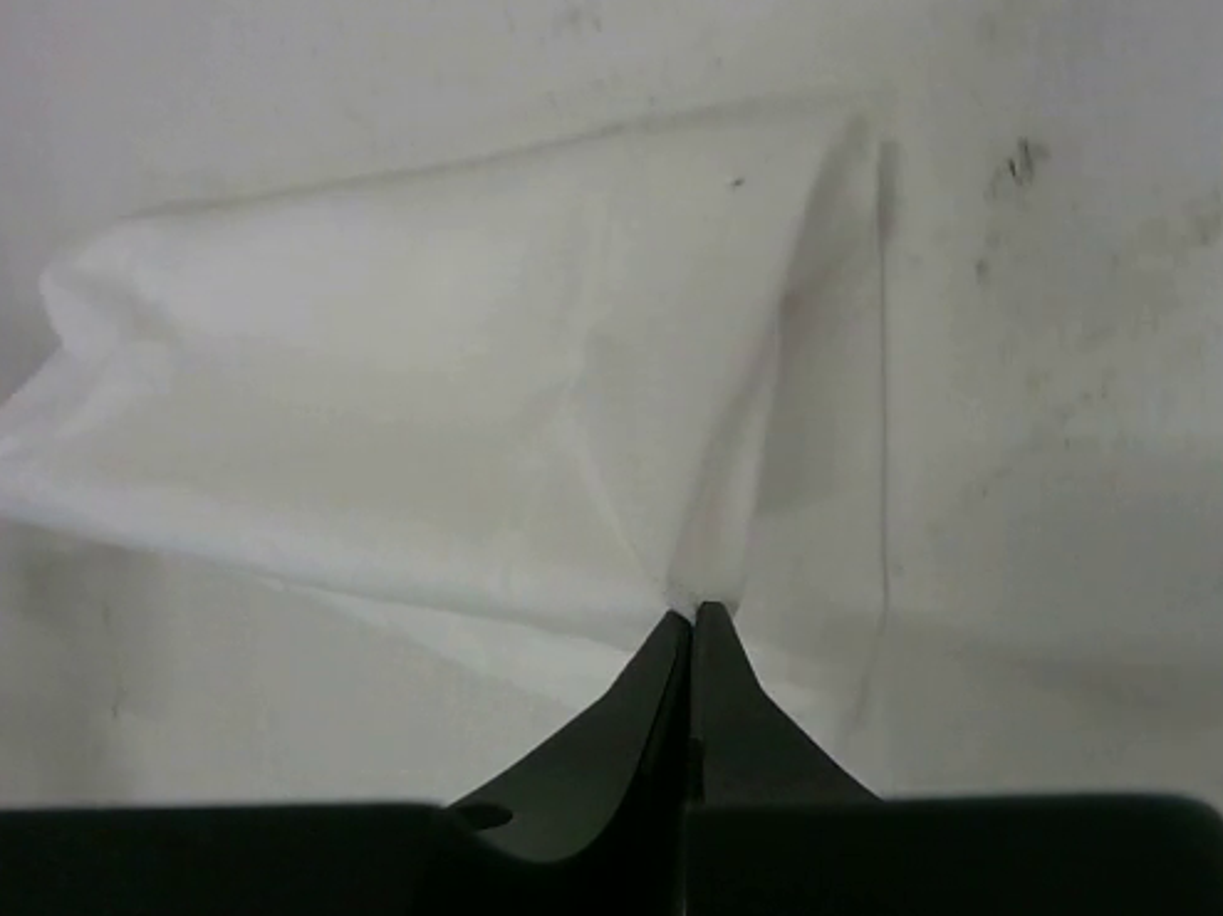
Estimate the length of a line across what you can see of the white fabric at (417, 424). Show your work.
Actual size ≈ 13.0 cm
Edges: (409, 176), (424, 639)
Size in the image = √((424 - 409)² + (639 - 176)²) = 463 px
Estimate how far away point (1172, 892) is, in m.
0.032
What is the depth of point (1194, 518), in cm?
15.8
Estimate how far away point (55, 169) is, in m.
0.409
